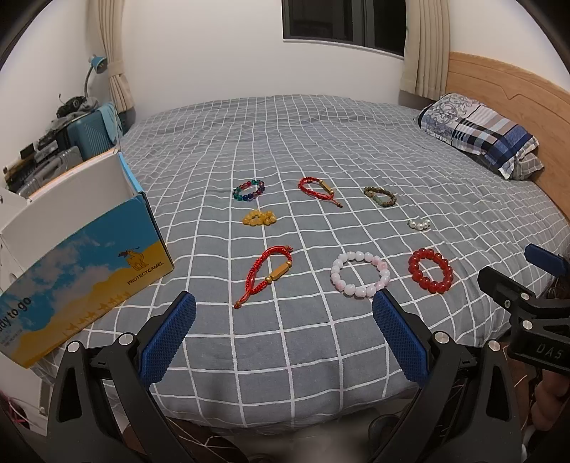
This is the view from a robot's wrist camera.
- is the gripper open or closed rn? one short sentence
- The gripper is open.
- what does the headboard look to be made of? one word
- Wood
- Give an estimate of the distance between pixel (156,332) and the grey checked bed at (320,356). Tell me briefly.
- They're about 154 mm apart.
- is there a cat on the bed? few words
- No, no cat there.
